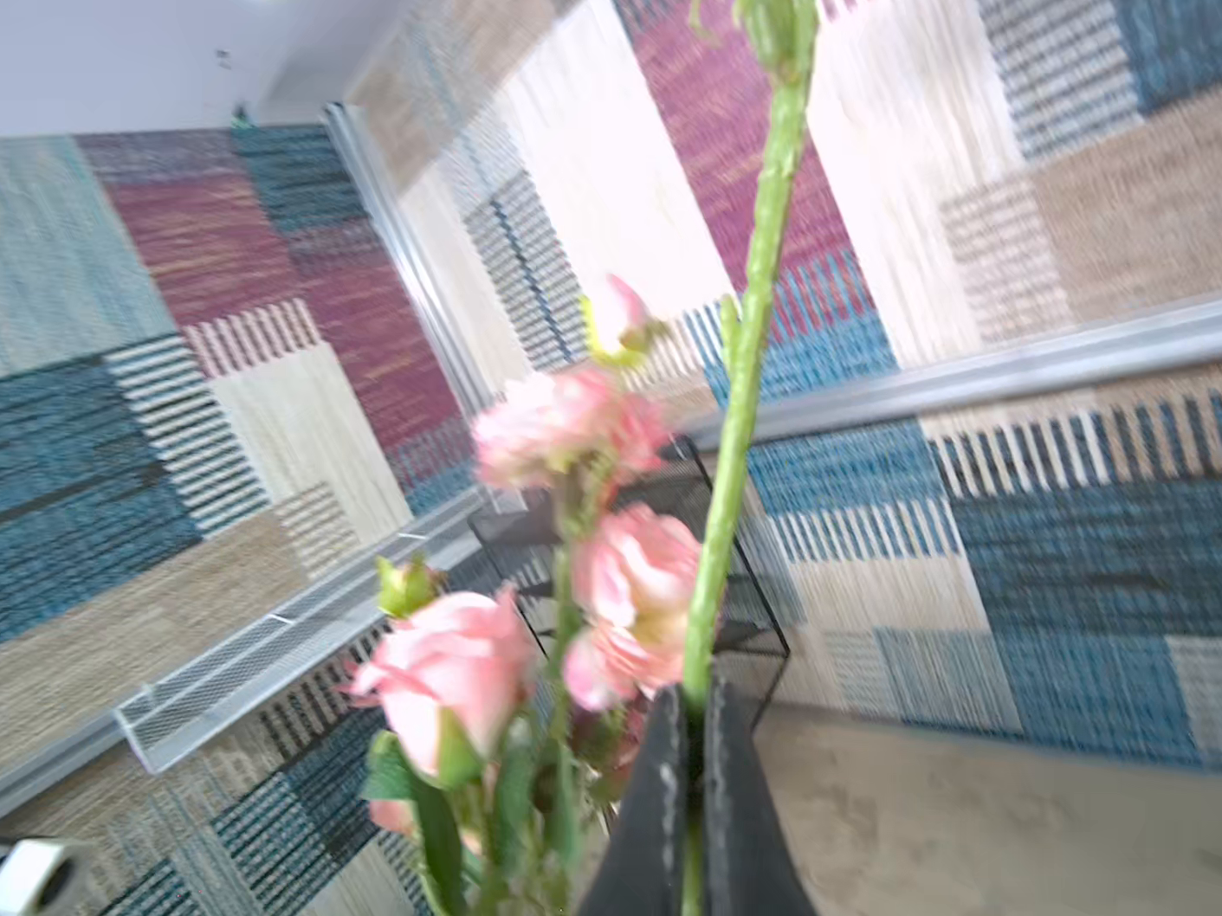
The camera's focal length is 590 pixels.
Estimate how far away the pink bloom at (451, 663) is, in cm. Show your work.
Real size ≈ 5.3 cm
Edges: (411, 616), (505, 726)
Size in pixels = sqrt((505 - 411)^2 + (726 - 616)^2) = 145 px
Depth = focal length * real size / size in pixels = 590 * 5.3 / 145 = 21.6 cm
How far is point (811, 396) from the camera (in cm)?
56.3
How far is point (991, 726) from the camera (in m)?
0.626
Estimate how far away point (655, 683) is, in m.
0.201
